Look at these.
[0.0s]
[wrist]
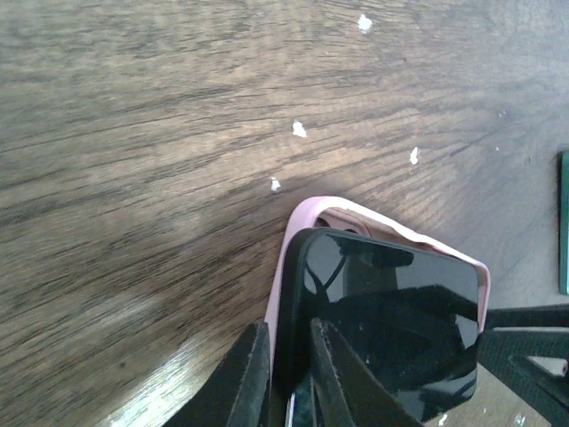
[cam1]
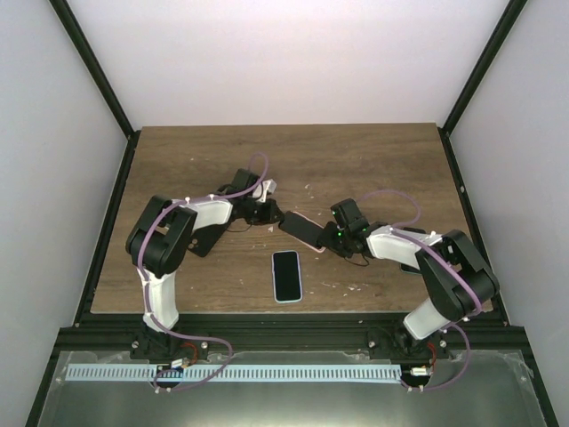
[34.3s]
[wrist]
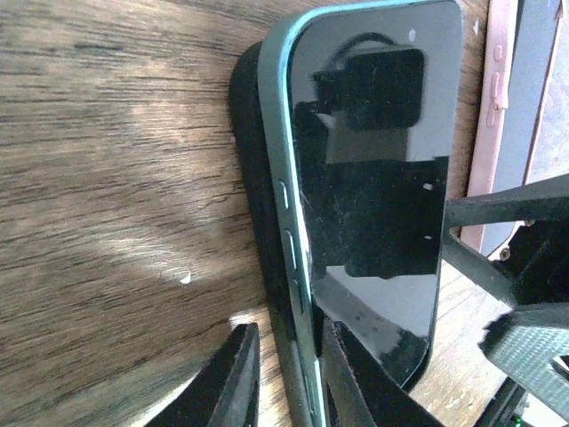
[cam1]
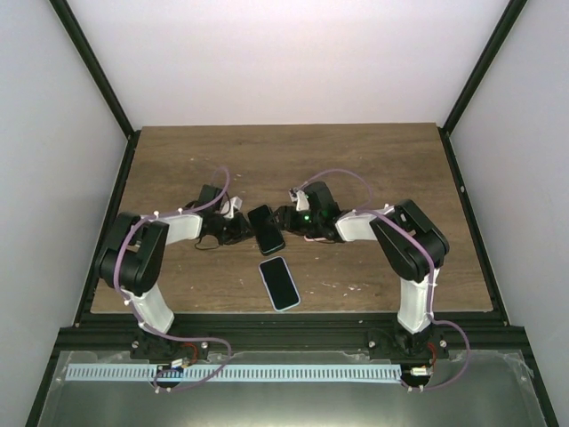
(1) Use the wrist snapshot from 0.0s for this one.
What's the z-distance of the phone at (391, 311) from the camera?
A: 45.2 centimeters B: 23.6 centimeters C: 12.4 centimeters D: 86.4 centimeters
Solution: C
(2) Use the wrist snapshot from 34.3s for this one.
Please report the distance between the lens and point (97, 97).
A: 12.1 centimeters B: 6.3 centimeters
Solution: B
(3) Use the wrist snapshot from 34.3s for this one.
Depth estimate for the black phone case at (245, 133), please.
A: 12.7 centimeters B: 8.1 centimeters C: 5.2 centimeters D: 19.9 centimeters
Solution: B
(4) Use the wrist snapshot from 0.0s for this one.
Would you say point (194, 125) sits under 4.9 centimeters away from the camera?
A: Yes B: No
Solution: B
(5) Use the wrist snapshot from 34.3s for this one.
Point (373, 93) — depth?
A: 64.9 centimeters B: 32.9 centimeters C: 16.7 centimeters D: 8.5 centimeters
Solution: D
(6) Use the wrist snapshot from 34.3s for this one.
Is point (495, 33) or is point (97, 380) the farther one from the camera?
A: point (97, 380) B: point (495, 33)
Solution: B
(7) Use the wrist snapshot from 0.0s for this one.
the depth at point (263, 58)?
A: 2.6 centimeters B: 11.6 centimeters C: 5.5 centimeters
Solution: B
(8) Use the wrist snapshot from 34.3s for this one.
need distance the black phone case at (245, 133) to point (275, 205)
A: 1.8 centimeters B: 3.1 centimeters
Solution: A
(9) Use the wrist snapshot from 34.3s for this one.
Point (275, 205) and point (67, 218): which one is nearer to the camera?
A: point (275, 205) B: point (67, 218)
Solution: B
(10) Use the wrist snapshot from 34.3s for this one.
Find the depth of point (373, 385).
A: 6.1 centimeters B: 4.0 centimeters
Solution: A
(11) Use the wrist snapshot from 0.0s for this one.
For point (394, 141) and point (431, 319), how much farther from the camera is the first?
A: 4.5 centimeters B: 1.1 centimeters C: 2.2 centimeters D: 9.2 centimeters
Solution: C
